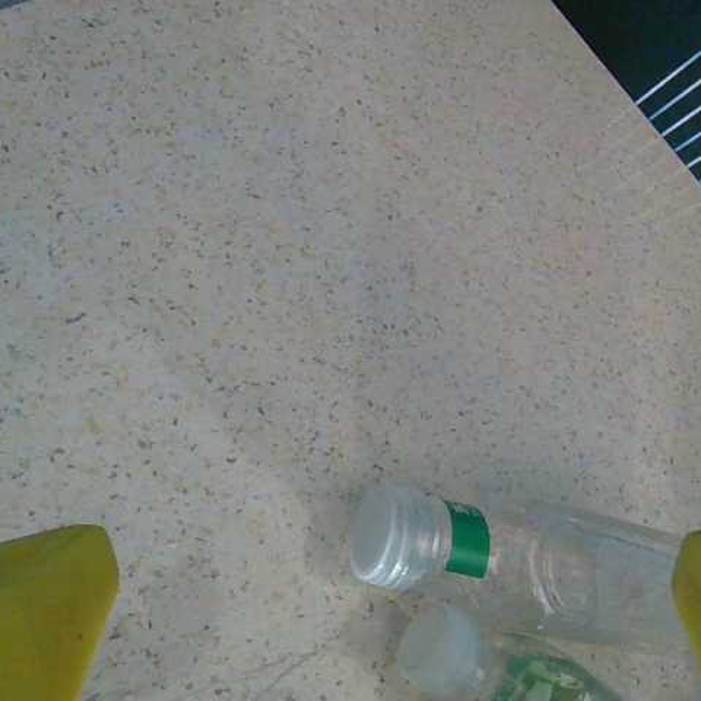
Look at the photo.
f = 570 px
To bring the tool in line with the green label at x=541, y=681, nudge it right.
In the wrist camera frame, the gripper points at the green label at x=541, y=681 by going down.
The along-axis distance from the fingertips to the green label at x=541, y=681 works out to eight centimetres.
